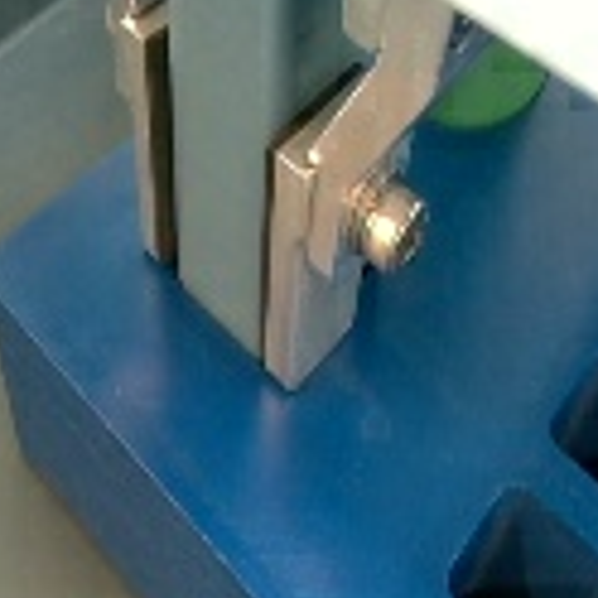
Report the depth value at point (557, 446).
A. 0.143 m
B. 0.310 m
A.
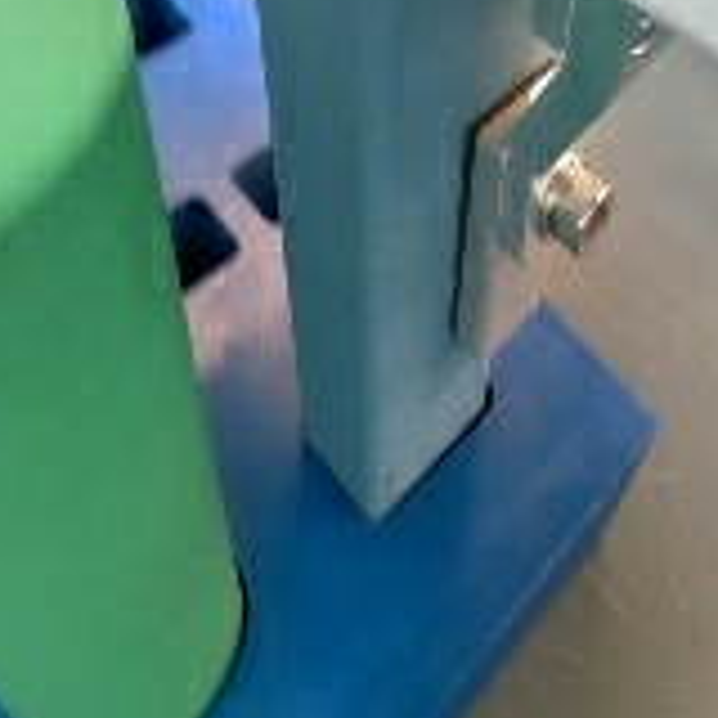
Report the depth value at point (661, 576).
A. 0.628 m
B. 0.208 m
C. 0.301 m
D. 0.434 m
B.
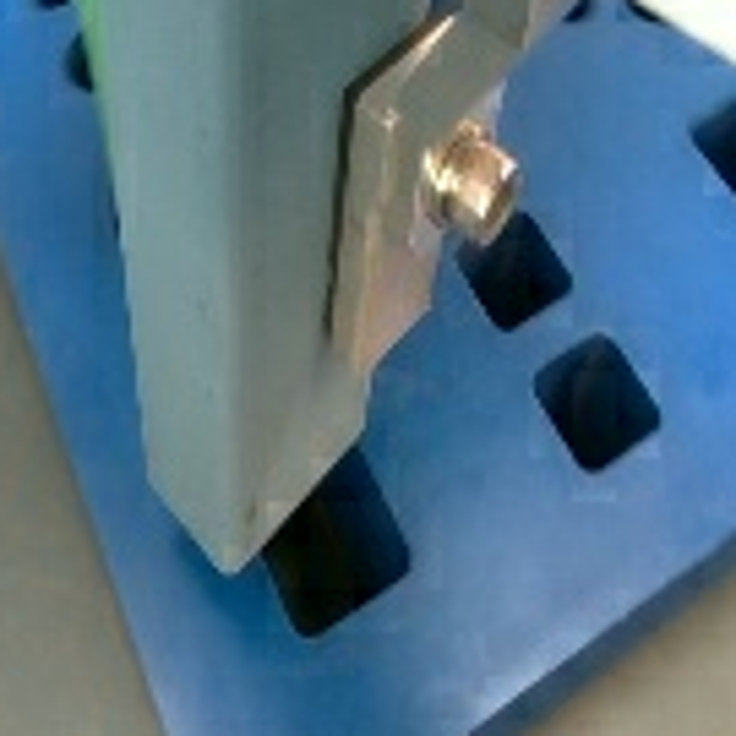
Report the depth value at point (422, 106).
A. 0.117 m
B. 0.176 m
A.
